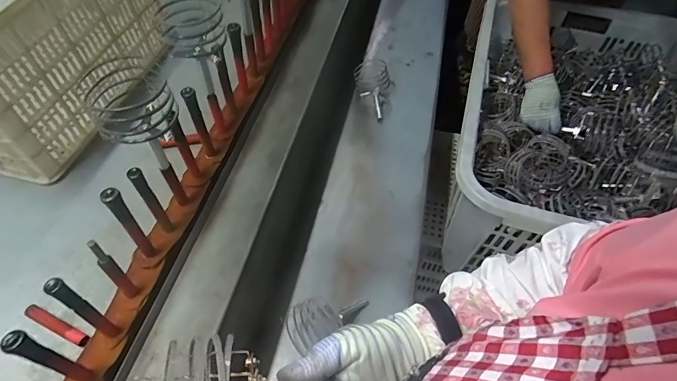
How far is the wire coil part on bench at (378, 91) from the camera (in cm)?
100.3
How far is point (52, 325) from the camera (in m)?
0.517
